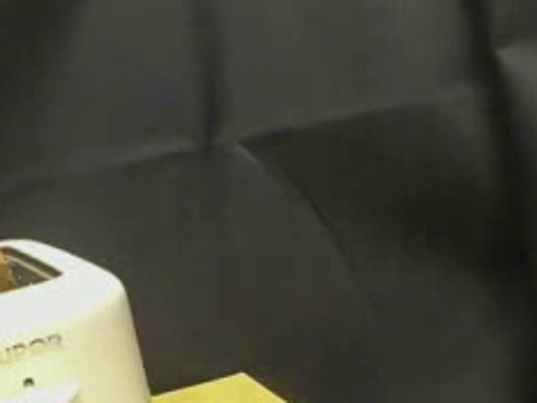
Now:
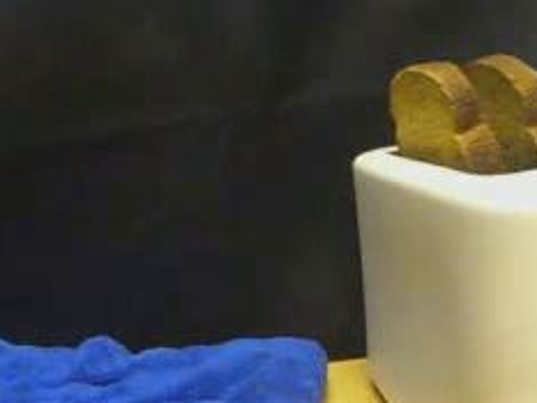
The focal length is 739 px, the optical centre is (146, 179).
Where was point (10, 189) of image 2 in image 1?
out of view
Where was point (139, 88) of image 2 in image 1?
out of view
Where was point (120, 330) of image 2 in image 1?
out of view
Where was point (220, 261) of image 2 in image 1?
out of view
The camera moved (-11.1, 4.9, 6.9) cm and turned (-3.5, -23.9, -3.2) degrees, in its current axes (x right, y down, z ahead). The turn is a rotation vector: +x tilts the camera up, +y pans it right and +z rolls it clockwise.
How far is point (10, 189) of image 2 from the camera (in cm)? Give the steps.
Same point in image 1: out of view, so can't triangulate
Depth by eye: about 47.0 cm
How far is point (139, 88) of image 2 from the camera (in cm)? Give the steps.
Same point in image 1: out of view, so can't triangulate
Depth by eye: about 45.7 cm
